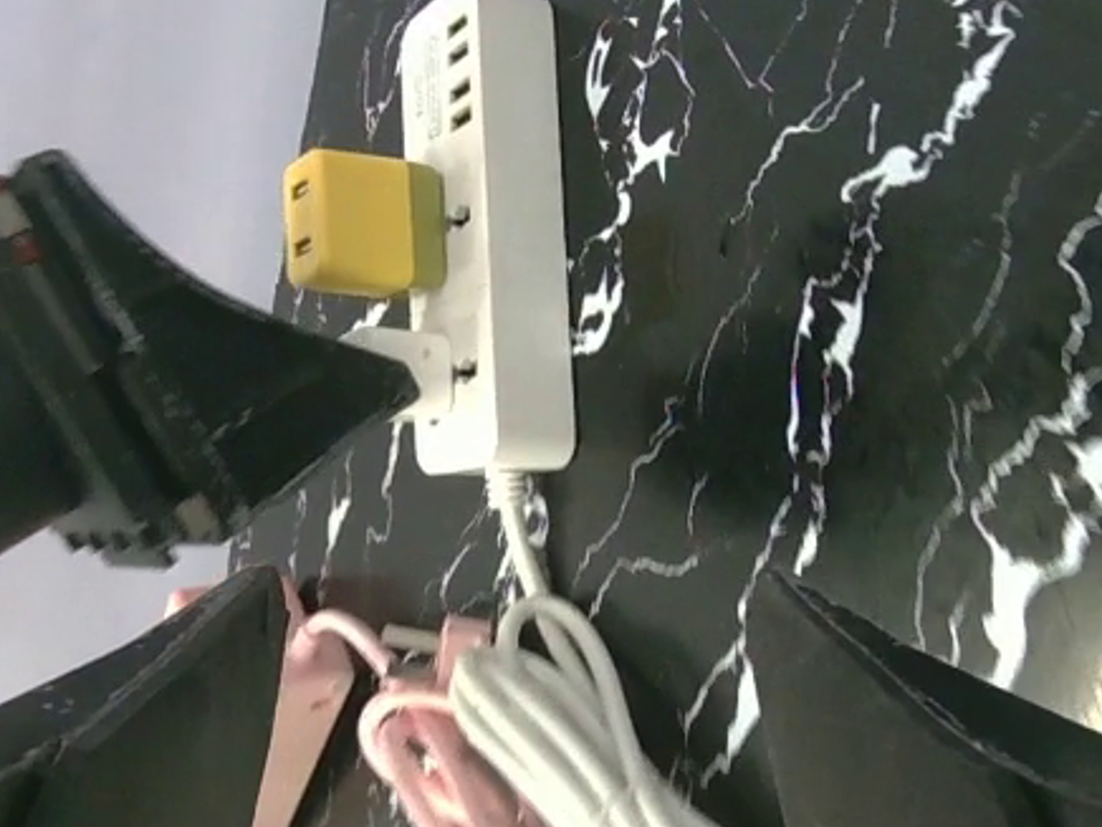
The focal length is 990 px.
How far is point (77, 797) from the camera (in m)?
0.079
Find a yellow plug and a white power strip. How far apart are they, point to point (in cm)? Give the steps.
Yellow plug: pixel (362, 216), depth ~ 30.6 cm
White power strip: pixel (476, 51), depth ~ 31.3 cm
Offset in the image plane ~ 6.4 cm
Depth offset = 31.3 - 30.6 = 0.7 cm
Straight-line distance = sqrt(offset in the image plane**2 + depth offset**2) = sqrt(6.4**2 + 0.7**2) = 6.4 cm
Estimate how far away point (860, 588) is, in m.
0.234
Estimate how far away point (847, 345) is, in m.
0.237
